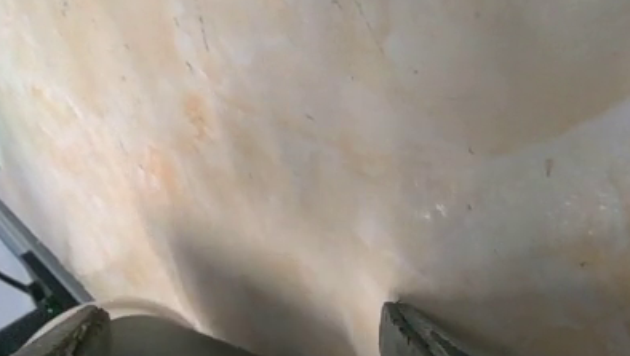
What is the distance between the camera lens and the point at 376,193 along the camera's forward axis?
0.133 m

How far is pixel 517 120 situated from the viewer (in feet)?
0.321

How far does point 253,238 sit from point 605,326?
0.349 feet

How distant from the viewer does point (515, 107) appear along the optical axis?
0.319ft

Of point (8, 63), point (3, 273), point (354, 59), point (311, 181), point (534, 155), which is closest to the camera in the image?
point (534, 155)

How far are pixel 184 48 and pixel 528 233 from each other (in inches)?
3.79

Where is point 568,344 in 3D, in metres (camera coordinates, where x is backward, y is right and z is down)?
(-0.112, 0.040, 0.027)

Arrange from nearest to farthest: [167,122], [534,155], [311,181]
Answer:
[534,155]
[311,181]
[167,122]

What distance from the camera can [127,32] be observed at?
19.0cm

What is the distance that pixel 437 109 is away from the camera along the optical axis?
4.29 inches

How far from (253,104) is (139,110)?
7.0 centimetres

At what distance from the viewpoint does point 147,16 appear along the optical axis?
0.573ft

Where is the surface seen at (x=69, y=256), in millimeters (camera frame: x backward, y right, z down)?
(-465, -170, 54)

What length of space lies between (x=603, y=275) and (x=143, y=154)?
0.166 metres

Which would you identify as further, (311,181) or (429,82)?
(311,181)

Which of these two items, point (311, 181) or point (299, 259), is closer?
point (311, 181)

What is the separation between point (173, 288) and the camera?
0.288 m

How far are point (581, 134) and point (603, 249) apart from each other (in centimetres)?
1.7

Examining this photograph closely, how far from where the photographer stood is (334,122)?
0.133 m

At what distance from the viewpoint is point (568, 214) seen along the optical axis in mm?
99

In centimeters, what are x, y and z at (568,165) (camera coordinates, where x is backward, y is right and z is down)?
(-9.5, 3.3, -0.2)

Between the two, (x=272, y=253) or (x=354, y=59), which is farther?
(x=272, y=253)

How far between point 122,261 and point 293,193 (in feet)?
0.657
